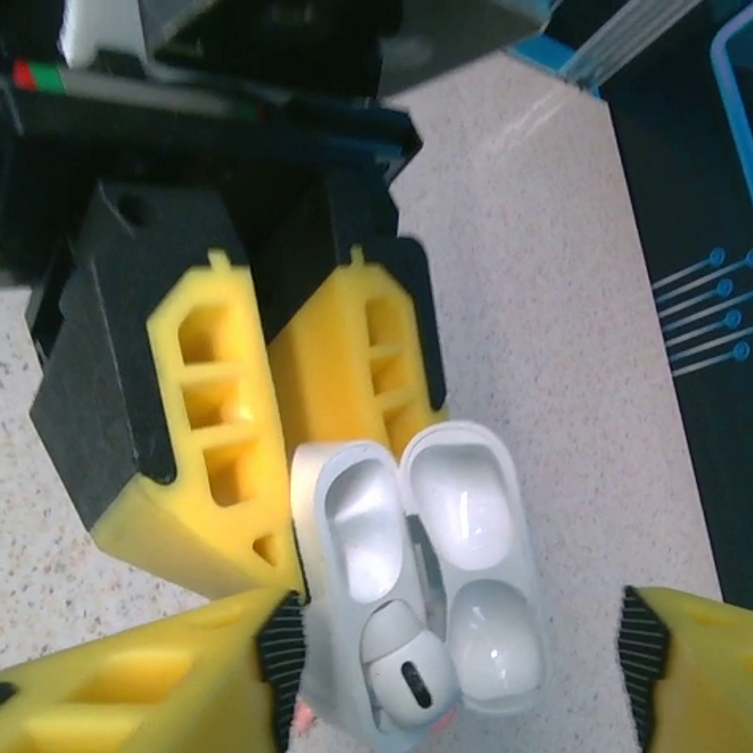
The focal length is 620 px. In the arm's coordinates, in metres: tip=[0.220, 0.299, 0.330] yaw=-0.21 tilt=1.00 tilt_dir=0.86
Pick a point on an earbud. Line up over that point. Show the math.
Earbud: pixel (409, 666)
Going straight down, the gripper lands at: (381, 620)
Offset right in the picture ~ 0.005 m
Offset up in the picture ~ -0.008 m
Picture right, in the arm's axes = (cos(yaw), sin(yaw)) = (cos(-0.21), sin(-0.21)) = (0.978, -0.208)
Picture up, in the arm's axes = (-sin(yaw), cos(yaw)) = (0.208, 0.978)
Move = offset right * picture right + offset up * picture up = 0.005 * (0.978, -0.208) + (-0.008) * (0.208, 0.978) = (0.003, -0.009) m
New position = tip + move = (0.220, 0.299) + (0.003, -0.009) = (0.223, 0.290) m
Length of the move = sqrt(0.003**2 + (-0.009)**2) = 0.009 m
Lined up before the move (within 0.02 m)? 0.009 < 0.02, so yes
